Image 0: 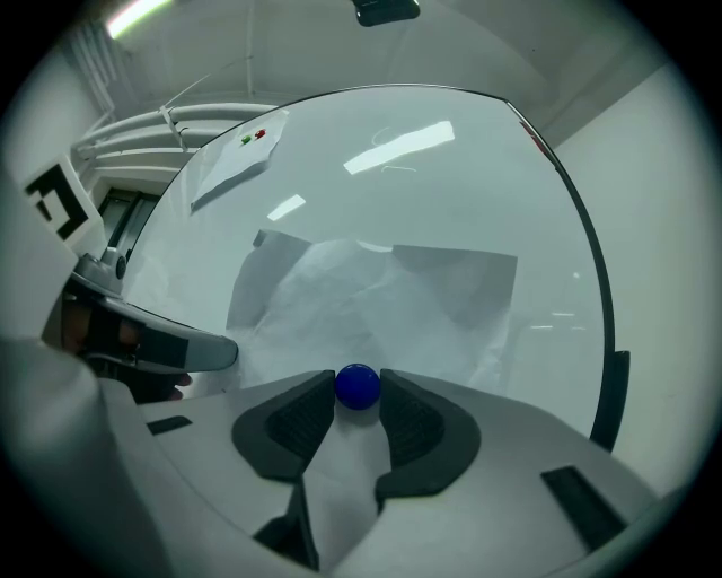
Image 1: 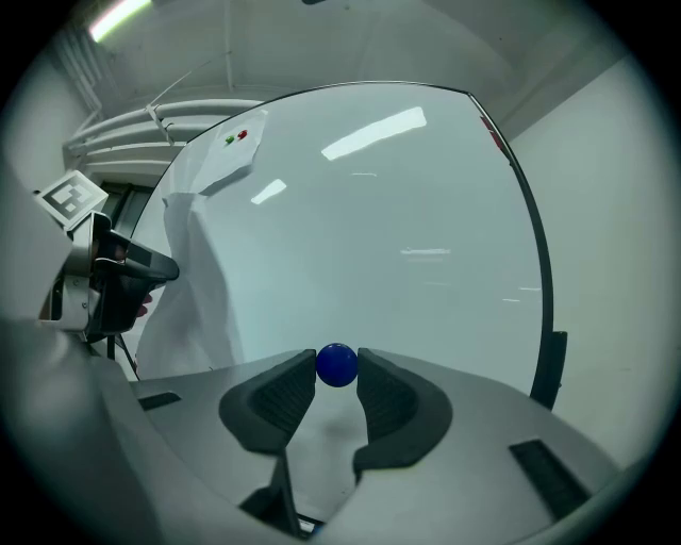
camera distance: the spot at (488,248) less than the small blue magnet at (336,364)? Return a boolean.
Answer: False
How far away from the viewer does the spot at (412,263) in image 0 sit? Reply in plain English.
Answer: Depth: 117 millimetres.
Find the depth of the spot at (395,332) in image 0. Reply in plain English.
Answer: It's roughly 105 millimetres from the lens.
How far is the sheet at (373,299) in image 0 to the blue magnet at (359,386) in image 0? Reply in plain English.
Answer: Best guess: 57 millimetres.
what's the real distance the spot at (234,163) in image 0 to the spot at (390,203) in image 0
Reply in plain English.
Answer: Just about 345 millimetres.
